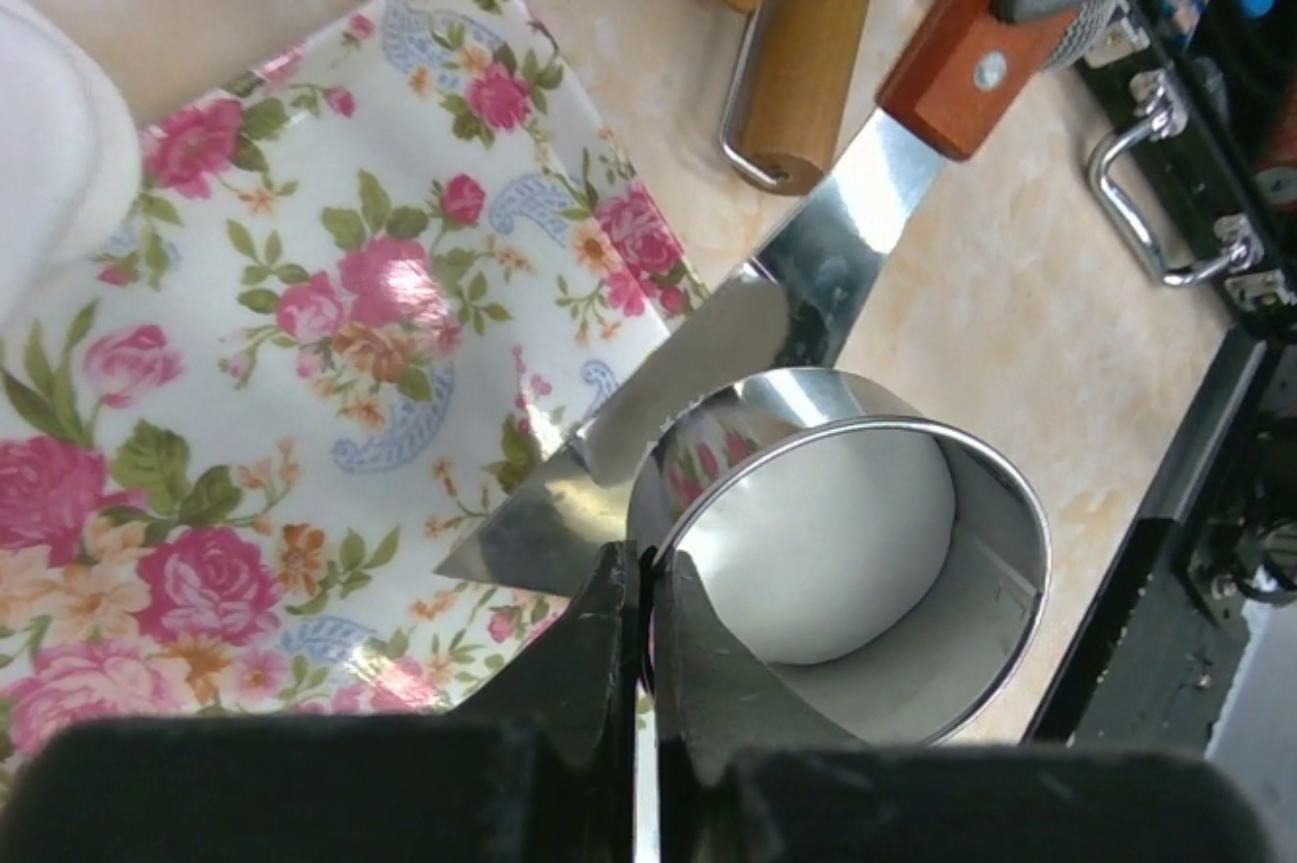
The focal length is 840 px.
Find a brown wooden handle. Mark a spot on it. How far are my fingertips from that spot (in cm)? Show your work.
Where the fingertips would meet: pixel (644, 573), depth ≈ 14.9 cm
Brown wooden handle: pixel (798, 43), depth ≈ 26.7 cm
Forward = object depth - fingertip depth = 26.7 - 14.9 = 11.8 cm
Right of the fingertips ≈ 4.9 cm
Down from the fingertips ≈ -15.4 cm
Total distance = √(forward² + right² + down²) = √(11.8² + 4.9² + (-15.4)²) = 20.0 cm
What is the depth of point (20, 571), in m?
0.177
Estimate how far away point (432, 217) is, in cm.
22.3
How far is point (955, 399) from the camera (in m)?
0.347
